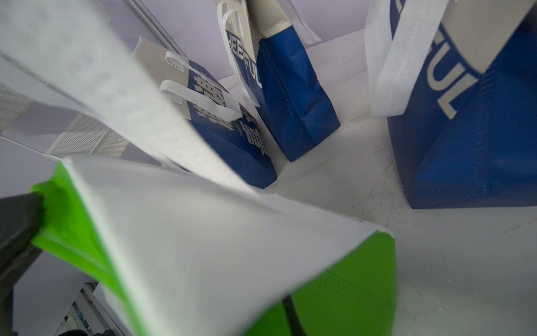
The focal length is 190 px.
Relative to my gripper, is the white handle near (396, 58) on the left or the right?
right

How far in front of the end effector tip, along its axis, is the white handle near (396, 58)?
roughly 87 mm

